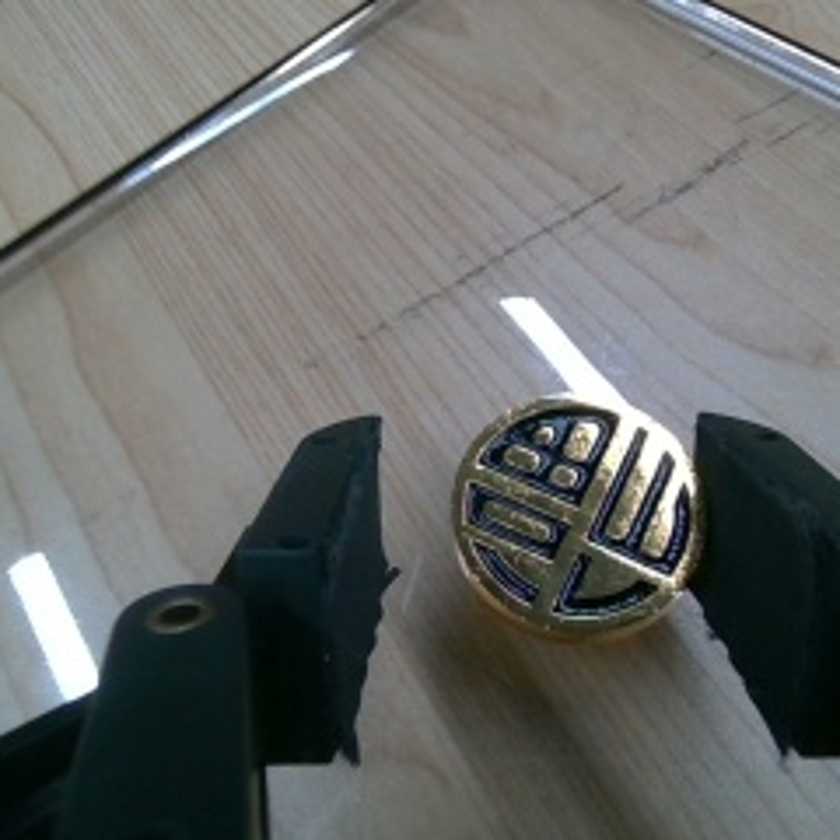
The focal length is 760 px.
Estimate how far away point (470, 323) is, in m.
0.145
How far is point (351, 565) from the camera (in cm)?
8.2
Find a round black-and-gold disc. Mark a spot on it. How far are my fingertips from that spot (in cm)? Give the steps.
Where the fingertips would meet: at (530, 478), depth ≈ 11.2 cm
Round black-and-gold disc: at (579, 526), depth ≈ 9.7 cm
Ahead = object depth - fingertip depth = 9.7 - 11.2 = -1.5 cm
Right of the fingertips ≈ 0.5 cm
Down from the fingertips ≈ 0.5 cm
Distance = √(ahead² + right² + down²) = √((-1.5)² + 0.5² + 0.5²) = 1.7 cm
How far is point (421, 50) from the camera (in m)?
0.183
